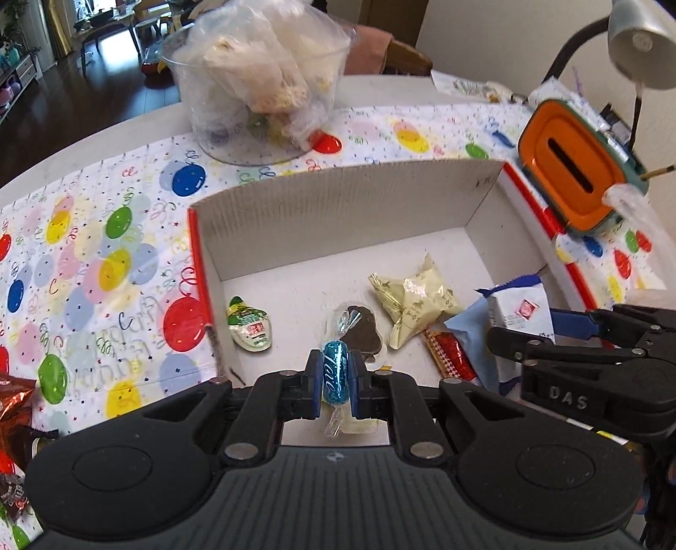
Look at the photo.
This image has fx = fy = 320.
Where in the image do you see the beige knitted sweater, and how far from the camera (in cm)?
This photo doesn't show any beige knitted sweater.
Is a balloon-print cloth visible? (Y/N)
Y
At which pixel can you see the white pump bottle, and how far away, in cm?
I can't answer that: there isn't a white pump bottle in the photo.
